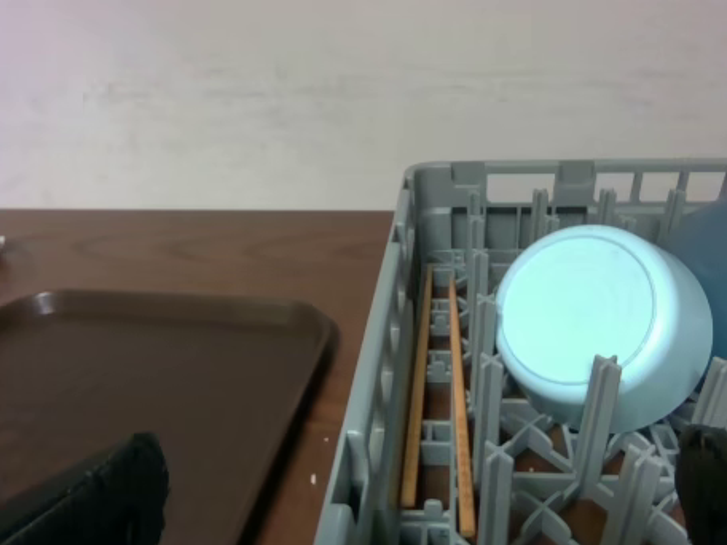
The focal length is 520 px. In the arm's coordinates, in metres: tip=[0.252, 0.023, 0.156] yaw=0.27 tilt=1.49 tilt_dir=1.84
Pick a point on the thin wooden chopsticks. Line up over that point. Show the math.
Thin wooden chopsticks: at (459, 399)
Spot straight below the gripper: below the picture
Error right in the picture ≈ 0.022 m
Error up in the picture ≈ 0.177 m
Picture right, in the arm's axes = (cos(yaw), sin(yaw)) = (cos(0.27), sin(0.27)) = (0.964, 0.267)
Picture up, in the arm's axes = (-sin(yaw), cos(yaw)) = (-0.267, 0.964)
Move = error right × picture right + error up × picture up = 0.022 × (0.964, 0.267) + 0.177 × (-0.267, 0.964) = (-0.026, 0.177) m
Target = tip + move = (0.252, 0.023) + (-0.026, 0.177) = (0.226, 0.200) m
Distance to move = √((-0.026)² + 0.177²) = 0.179 m
Lined up already (within 0.02 m)? 0.179 ≥ 0.02, so no
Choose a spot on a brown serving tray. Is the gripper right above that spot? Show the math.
Brown serving tray: at (96, 383)
Spot straight below the gripper: below the picture
Error right in the picture ≈ -0.237 m
Error up in the picture ≈ 0.222 m
Picture right, in the arm's axes = (cos(yaw), sin(yaw)) = (cos(0.27), sin(0.27)) = (0.964, 0.267)
Picture up, in the arm's axes = (-sin(yaw), cos(yaw)) = (-0.267, 0.964)
Move = error right × picture right + error up × picture up = -0.237 × (0.964, 0.267) + 0.222 × (-0.267, 0.964) = (-0.288, 0.151) m
Target = tip + move = (0.252, 0.023) + (-0.288, 0.151) = (-0.036, 0.174) m
Distance to move = √((-0.288)² + 0.151²) = 0.325 m
Lined up (within 0.02 m)? 0.325 ≥ 0.02, so no
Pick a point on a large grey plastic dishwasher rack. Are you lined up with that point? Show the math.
Large grey plastic dishwasher rack: at (383, 319)
Spot straight below the gripper: below the picture
Error right in the picture ≈ -0.017 m
Error up in the picture ≈ 0.148 m
Picture right, in the arm's axes = (cos(yaw), sin(yaw)) = (cos(0.27), sin(0.27)) = (0.964, 0.267)
Picture up, in the arm's axes = (-sin(yaw), cos(yaw)) = (-0.267, 0.964)
Move = error right × picture right + error up × picture up = -0.017 × (0.964, 0.267) + 0.148 × (-0.267, 0.964) = (-0.056, 0.138) m
Target = tip + move = (0.252, 0.023) + (-0.056, 0.138) = (0.196, 0.161) m
Distance to move = √((-0.056)² + 0.138²) = 0.149 m
Lined up (within 0.02 m)? 0.149 ≥ 0.02, so no
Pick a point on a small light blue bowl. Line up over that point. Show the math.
Small light blue bowl: at (598, 319)
Spot straight below the gripper: below the picture
Error right in the picture ≈ 0.090 m
Error up in the picture ≈ 0.153 m
Picture right, in the arm's axes = (cos(yaw), sin(yaw)) = (cos(0.27), sin(0.27)) = (0.964, 0.267)
Picture up, in the arm's axes = (-sin(yaw), cos(yaw)) = (-0.267, 0.964)
Move = error right × picture right + error up × picture up = 0.090 × (0.964, 0.267) + 0.153 × (-0.267, 0.964) = (0.046, 0.172) m
Target = tip + move = (0.252, 0.023) + (0.046, 0.172) = (0.298, 0.195) m
Distance to move = √(0.046² + 0.172²) = 0.178 m
Lined up already (within 0.02 m)? 0.178 ≥ 0.02, so no
